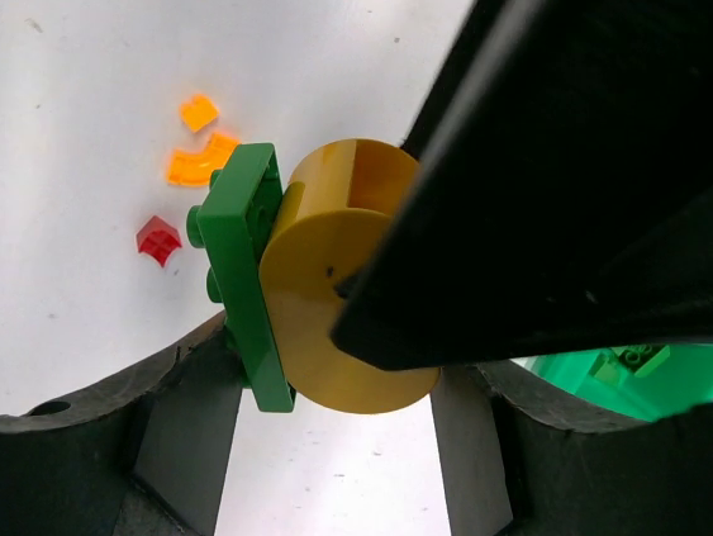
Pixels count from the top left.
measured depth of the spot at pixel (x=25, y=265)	25 cm
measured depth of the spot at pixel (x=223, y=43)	24 cm
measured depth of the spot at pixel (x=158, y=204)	27 cm
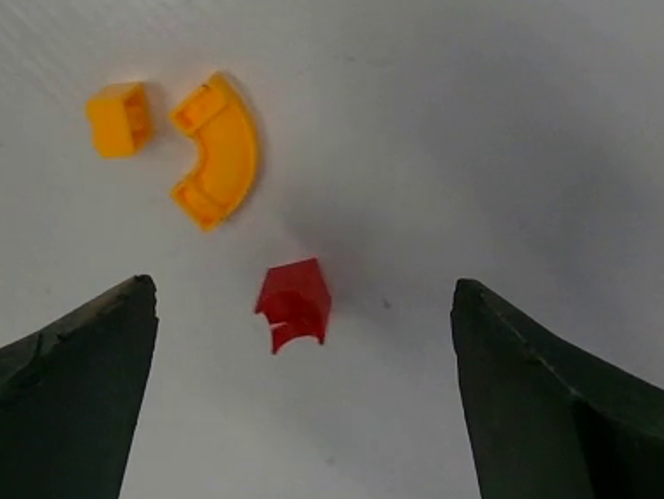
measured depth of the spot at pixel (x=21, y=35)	18 cm
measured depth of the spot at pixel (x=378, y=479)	24 cm
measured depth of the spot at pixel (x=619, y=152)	18 cm
